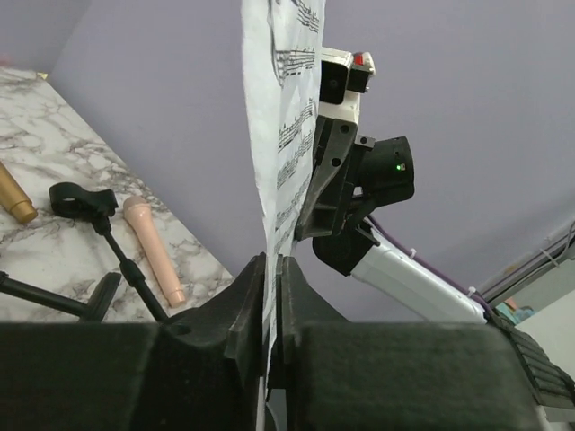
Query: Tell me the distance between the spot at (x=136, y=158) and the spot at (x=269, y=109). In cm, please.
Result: 85.1
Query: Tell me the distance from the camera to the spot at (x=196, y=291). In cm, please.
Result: 68.5
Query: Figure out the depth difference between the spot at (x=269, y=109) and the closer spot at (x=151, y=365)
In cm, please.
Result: 4.6
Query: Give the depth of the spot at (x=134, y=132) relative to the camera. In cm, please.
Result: 82.5
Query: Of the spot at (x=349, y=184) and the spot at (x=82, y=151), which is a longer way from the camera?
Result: spot at (x=82, y=151)
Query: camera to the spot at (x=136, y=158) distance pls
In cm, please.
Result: 83.7
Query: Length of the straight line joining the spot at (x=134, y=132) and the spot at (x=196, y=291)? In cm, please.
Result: 41.6
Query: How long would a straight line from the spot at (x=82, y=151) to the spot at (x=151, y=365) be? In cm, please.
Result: 82.1
